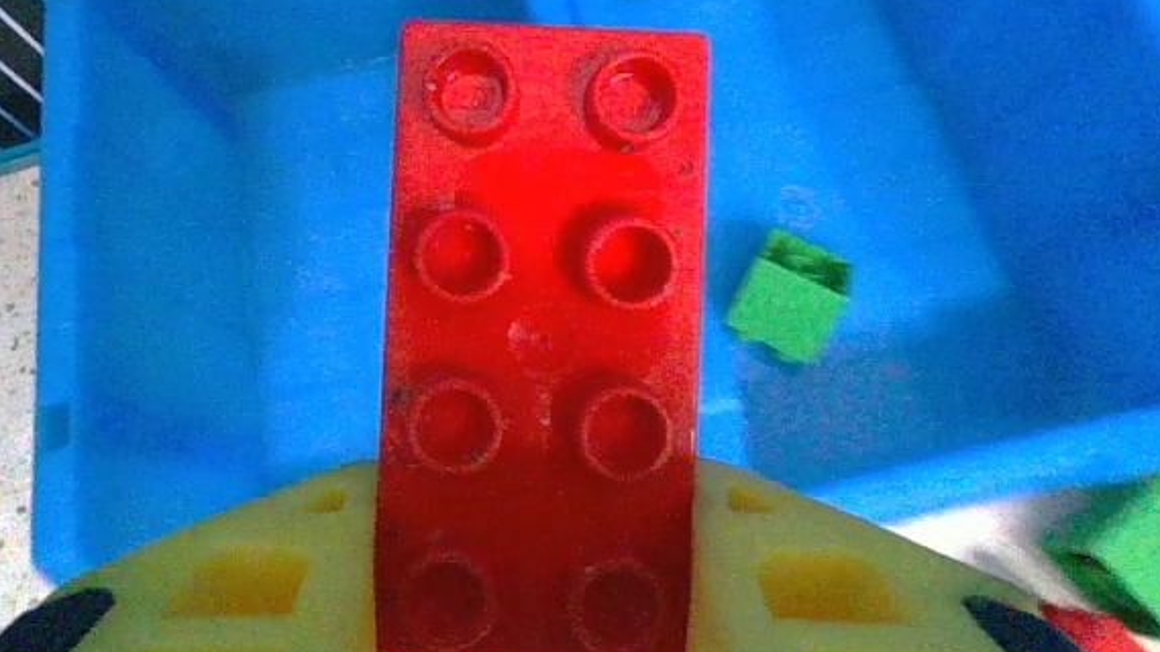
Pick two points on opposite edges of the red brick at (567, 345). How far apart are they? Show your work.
True span ≈ 3.0 cm
Opposite edges: (387, 337), (698, 351)
Apparent span = √((698 - 387)² + (351 - 337)²) = 311 px
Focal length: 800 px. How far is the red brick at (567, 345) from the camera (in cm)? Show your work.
Depth = focal length × true span / apparent span = 800 × 3.0 / 311 = 7.7 cm
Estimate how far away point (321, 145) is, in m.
0.334
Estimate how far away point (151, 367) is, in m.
0.230
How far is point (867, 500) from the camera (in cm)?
21.6
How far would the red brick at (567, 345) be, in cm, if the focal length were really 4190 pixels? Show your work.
Depth = focal length × true span / apparent span = 4190 × 3.0 / 311 = 40.4 cm
